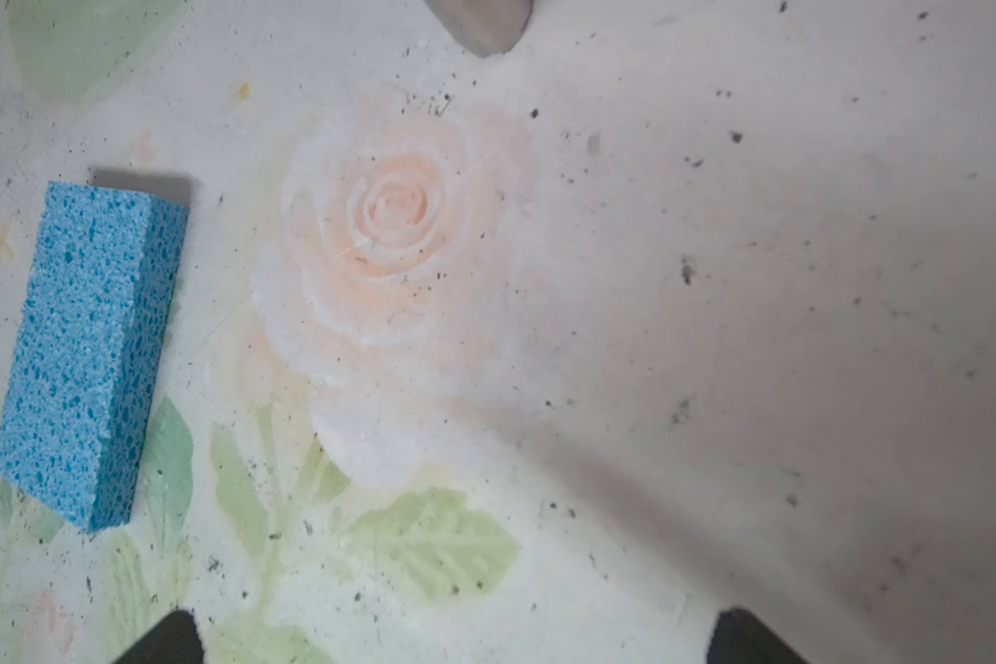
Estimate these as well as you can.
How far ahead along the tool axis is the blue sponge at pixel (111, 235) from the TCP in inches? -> 5.6
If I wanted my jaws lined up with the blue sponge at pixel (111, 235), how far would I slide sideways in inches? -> 5.2 to the left
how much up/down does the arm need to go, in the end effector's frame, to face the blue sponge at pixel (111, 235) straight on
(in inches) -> 0.9 up
